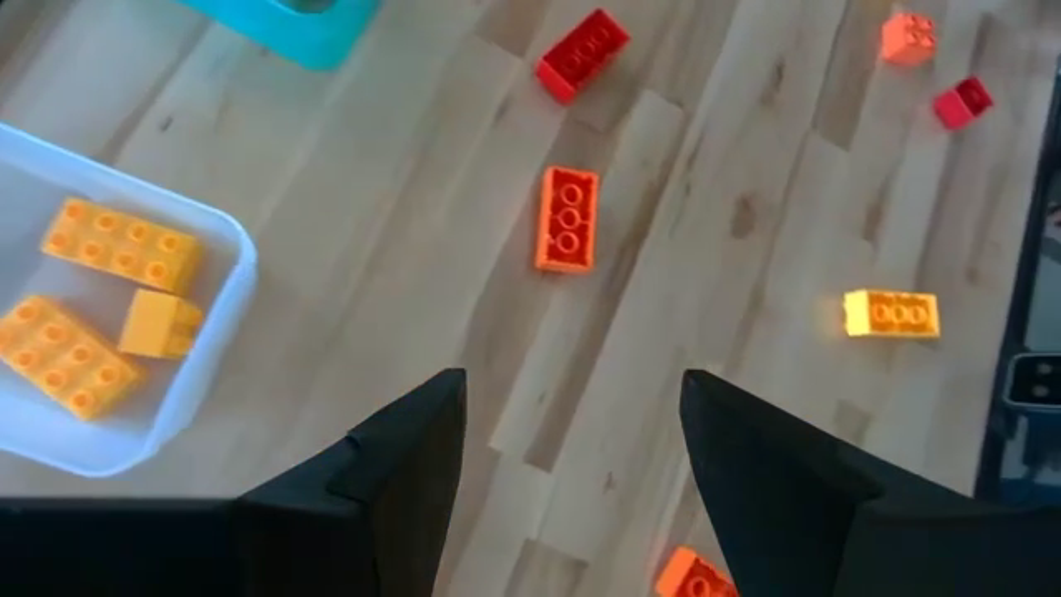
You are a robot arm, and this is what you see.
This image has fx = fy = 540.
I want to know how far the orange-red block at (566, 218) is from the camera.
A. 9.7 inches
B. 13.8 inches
B
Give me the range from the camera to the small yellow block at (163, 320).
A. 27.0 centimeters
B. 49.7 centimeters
A
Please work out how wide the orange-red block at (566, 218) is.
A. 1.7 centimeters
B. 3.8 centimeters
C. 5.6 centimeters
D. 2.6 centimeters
B
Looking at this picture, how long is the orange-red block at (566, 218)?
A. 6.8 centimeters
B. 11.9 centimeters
A
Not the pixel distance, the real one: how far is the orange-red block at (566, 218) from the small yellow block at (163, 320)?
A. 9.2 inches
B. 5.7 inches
A
